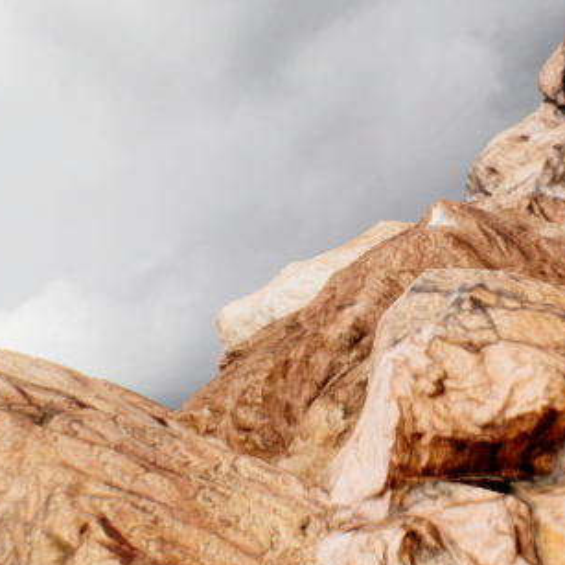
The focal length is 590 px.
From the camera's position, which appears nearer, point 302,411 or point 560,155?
point 302,411

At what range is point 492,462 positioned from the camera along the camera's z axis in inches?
496

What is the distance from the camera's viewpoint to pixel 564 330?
14.8m

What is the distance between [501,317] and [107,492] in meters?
9.82

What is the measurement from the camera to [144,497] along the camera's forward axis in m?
12.1

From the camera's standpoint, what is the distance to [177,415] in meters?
23.1

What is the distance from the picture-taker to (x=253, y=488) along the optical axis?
14.6 m

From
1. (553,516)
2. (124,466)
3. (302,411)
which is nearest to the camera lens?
(553,516)

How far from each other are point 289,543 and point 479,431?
4.52 meters

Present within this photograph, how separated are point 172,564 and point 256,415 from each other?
10515 millimetres

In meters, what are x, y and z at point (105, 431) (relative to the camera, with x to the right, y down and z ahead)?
(-3.92, 3.41, 15.10)

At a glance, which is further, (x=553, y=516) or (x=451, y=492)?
(x=451, y=492)

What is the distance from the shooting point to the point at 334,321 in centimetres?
2168

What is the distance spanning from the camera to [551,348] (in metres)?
13.9

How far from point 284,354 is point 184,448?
21.6 ft

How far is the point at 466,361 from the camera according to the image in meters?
14.0

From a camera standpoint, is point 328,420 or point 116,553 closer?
point 116,553

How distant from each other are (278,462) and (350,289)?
7601 millimetres

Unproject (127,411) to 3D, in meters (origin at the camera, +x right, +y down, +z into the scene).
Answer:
(-4.55, 3.92, 19.94)

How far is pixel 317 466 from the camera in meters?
17.6

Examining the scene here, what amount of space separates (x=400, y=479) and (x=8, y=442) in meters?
7.76

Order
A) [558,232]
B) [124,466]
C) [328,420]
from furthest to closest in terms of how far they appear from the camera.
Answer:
[558,232] → [328,420] → [124,466]

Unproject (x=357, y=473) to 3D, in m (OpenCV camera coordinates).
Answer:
(2.02, 4.74, 15.06)
